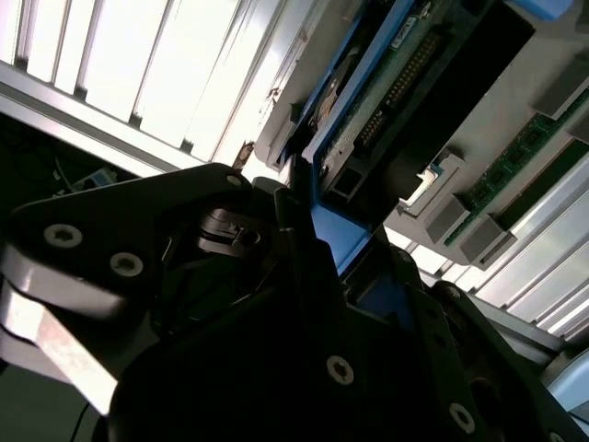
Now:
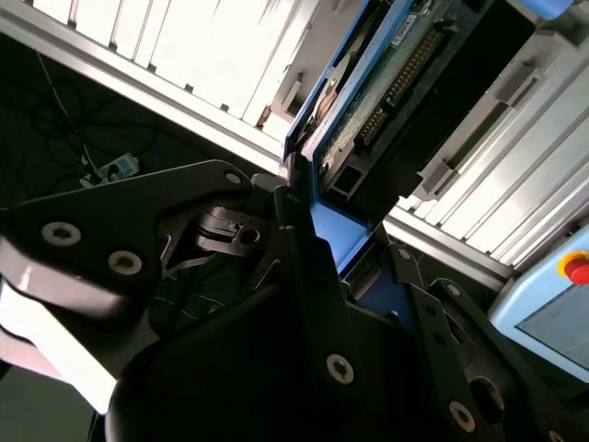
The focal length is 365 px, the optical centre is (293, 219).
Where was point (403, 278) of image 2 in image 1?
on the gripper
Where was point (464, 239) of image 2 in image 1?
[504, 307]
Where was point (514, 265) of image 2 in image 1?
[566, 336]
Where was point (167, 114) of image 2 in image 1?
[108, 158]
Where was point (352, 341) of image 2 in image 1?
on the gripper
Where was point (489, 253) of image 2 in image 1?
[534, 323]
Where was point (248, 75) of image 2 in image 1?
[217, 105]
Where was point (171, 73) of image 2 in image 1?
[109, 102]
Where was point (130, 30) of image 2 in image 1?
[44, 43]
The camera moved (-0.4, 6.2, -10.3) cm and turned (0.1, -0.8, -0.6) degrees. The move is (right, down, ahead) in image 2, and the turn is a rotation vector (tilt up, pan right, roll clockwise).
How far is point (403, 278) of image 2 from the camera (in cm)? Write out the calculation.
Same point in image 1: it moves with the camera, so can't triangulate
Estimated depth ≈ 11.4 cm
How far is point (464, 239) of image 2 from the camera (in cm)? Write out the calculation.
Same point in image 1: (504, 307)
Lens distortion: small
With the camera's turn undone = (504, 307) rotated by (-0.1, 0.8, 0.6) degrees = (510, 311)
Shift in y = 311 - 239 = 72 px
Pixels from centre = 311 - 219 = 92 px
Depth = (focal length · move down - pixels from centre · move ahead) / shift = (365 · 6.2 - 92 · (-10.3)) / 72 = (2263 - (-947.6)) / 72 = 3210.6 / 72 = 44.6 cm
